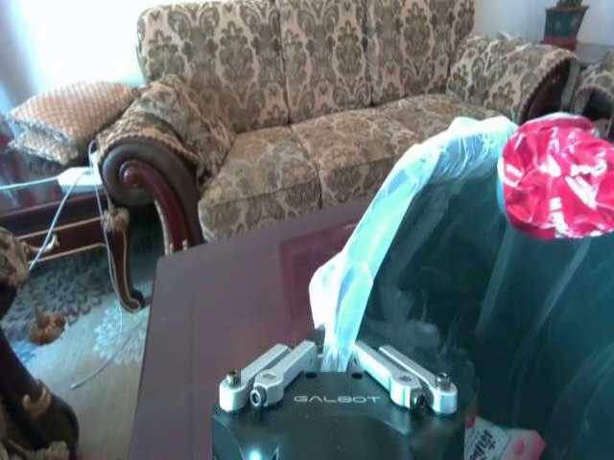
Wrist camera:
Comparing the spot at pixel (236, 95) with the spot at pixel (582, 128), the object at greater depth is the spot at pixel (236, 95).
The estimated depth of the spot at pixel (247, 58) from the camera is 170 centimeters.
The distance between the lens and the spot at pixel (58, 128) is 138 centimeters.
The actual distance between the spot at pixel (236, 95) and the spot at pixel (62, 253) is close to 99 centimeters.
